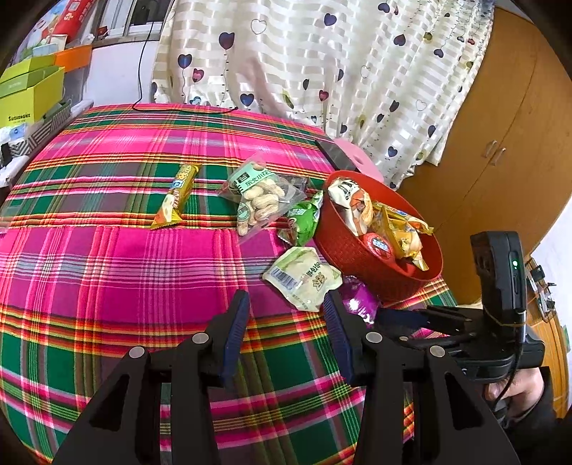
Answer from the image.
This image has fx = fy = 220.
Q: whether the point at (289,423) is farther from the viewer than the point at (152,156)
Answer yes or no.
A: no
Q: How much distance separates the camera from the point at (330,350)? Reply in plain English.
A: It's 18.7 centimetres away.
Q: How far away does the point at (451,173) sit from the point where this was shot? Reply in plain English.
A: Around 77.6 centimetres.
Q: Estimate the distance between the camera and the point at (354,311). Reply in plain English.
A: Close to 19.1 centimetres.
Q: In this picture, how far from the camera is the point at (353,280)? Reply in plain English.
A: 22.4 centimetres, roughly.
